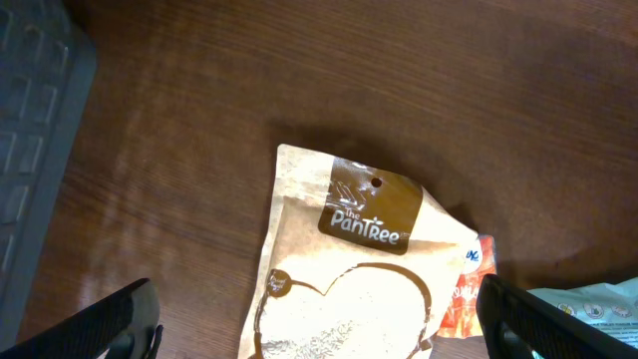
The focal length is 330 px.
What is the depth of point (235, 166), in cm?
27.8
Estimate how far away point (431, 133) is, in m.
0.276
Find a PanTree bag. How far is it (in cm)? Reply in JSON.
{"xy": [366, 244], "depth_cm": 24.8}
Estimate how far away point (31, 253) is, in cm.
26.8
